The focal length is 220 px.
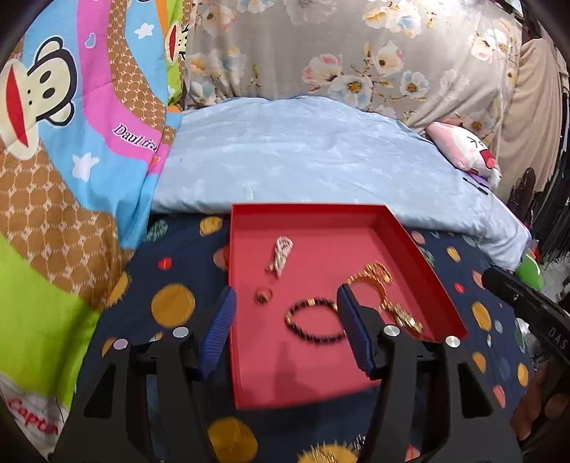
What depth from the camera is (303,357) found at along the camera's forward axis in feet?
0.621

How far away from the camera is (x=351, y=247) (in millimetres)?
316

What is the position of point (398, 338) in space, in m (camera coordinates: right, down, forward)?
(0.042, 0.040, 0.066)

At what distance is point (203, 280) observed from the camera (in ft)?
0.808

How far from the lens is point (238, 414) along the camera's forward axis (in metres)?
0.139

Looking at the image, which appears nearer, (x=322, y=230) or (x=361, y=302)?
(x=361, y=302)

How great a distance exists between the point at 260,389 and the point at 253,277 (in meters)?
0.132

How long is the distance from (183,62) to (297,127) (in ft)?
1.769

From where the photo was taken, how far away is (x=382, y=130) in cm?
82.5

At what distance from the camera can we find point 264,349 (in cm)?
19.2

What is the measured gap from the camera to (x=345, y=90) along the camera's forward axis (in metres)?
0.866

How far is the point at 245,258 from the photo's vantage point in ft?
0.910

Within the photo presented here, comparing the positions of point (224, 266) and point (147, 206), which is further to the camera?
point (147, 206)

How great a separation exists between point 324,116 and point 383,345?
92.2 centimetres

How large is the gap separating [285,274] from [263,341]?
9.1 cm

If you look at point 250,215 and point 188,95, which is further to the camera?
point 188,95

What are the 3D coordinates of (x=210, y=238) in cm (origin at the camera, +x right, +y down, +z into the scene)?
(-10.6, 0.9, 30.0)

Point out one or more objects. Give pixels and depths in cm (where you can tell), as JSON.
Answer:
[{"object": "small gold ring", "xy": [263, 296]}, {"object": "gold chain", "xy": [374, 274]}, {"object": "gold watch", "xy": [404, 317], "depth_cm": 22.1}, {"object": "doubled pearl bracelet", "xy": [281, 256]}, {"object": "dark beaded bracelet", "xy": [315, 321]}, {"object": "shallow red tray", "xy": [420, 256], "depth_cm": 24.9}]
